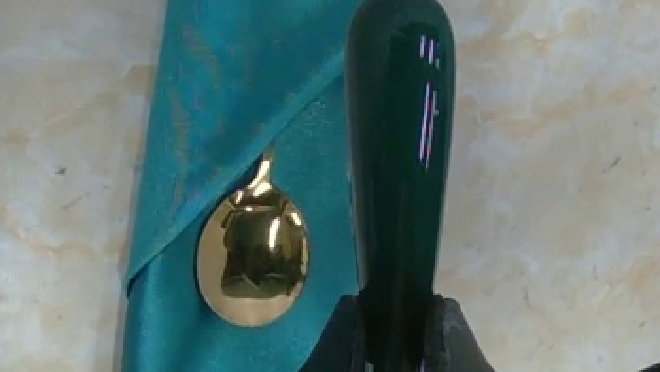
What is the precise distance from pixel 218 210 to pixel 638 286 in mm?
217

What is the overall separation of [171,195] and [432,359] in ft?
0.509

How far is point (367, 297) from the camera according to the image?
13.9cm

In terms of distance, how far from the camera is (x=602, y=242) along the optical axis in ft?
1.189

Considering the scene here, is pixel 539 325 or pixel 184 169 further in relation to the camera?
pixel 539 325

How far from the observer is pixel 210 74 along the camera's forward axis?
25.3 cm

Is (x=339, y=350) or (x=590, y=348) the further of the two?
(x=590, y=348)

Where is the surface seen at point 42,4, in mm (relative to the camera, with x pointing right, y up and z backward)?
(-82, 52, -245)

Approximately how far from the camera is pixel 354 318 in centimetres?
13.1

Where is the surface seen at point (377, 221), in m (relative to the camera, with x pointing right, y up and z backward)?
(0.008, -0.006, -0.132)

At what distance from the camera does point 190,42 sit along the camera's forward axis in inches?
9.77

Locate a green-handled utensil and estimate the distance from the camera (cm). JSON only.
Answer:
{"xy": [403, 138], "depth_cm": 12.5}

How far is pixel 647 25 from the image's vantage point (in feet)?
1.118

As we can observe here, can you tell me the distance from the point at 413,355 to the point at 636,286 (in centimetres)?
27.1

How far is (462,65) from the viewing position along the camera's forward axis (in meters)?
0.308

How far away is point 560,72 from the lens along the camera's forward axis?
32.9 cm

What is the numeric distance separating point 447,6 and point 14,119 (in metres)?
0.152

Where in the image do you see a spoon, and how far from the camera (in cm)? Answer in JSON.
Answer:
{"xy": [252, 261], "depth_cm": 27.7}

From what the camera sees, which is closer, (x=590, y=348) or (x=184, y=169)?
(x=184, y=169)
